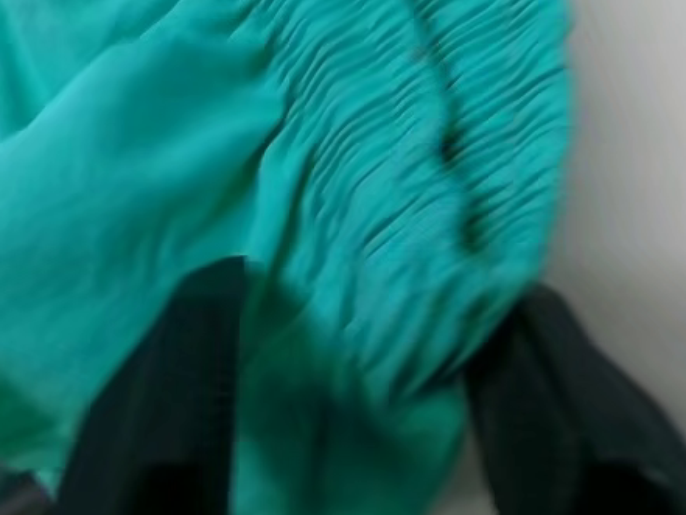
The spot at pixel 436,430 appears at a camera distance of 8.8 centimeters.
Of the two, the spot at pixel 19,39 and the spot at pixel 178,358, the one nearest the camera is the spot at pixel 178,358.
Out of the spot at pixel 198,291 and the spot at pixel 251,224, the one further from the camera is the spot at pixel 251,224.
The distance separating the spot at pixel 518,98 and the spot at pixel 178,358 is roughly 5.8 centimeters.
